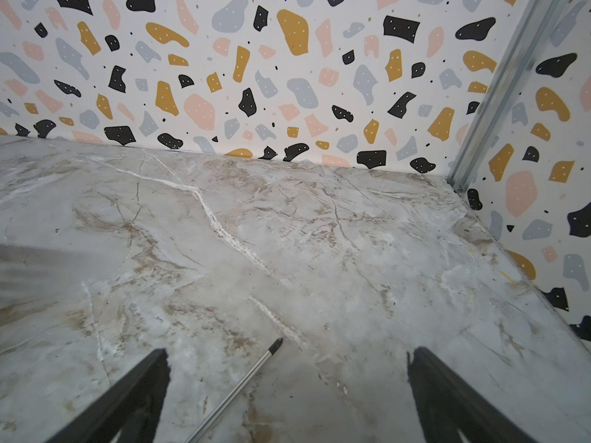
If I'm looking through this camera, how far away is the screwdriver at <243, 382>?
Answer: 0.179 meters.
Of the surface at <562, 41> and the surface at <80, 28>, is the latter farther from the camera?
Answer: Yep.
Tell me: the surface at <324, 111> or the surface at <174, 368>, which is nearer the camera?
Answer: The surface at <174, 368>.
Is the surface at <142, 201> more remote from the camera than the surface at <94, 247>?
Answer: Yep.
